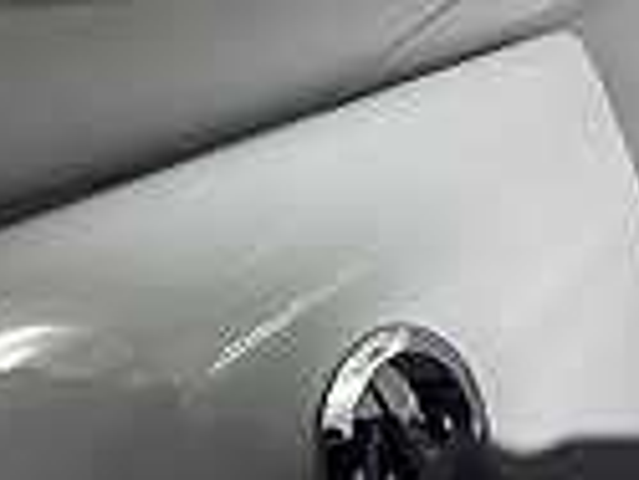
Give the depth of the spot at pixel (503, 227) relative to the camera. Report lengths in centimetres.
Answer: 17.9 cm
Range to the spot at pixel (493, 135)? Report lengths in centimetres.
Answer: 19.2 cm
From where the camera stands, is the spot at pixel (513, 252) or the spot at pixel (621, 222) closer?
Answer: The spot at pixel (513, 252)
